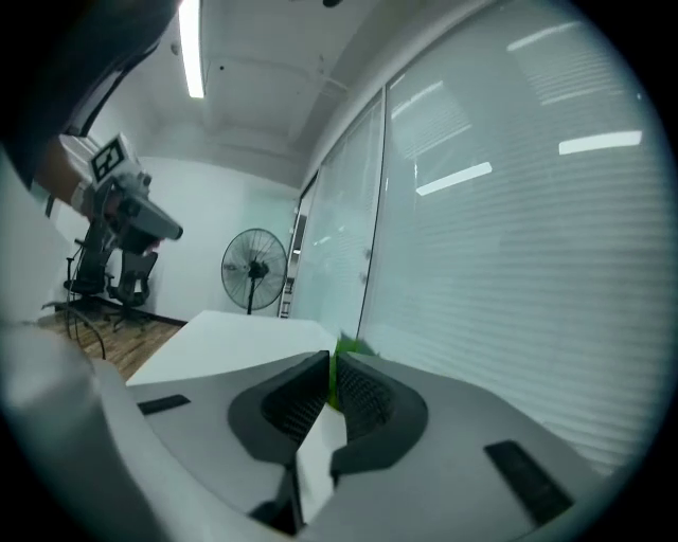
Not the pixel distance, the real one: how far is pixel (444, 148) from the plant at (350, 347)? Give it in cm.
59.0

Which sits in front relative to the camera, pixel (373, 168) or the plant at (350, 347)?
plant at (350, 347)

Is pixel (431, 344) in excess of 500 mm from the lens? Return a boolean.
False

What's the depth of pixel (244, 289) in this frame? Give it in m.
1.501

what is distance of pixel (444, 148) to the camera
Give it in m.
0.363

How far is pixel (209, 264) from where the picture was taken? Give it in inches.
76.5

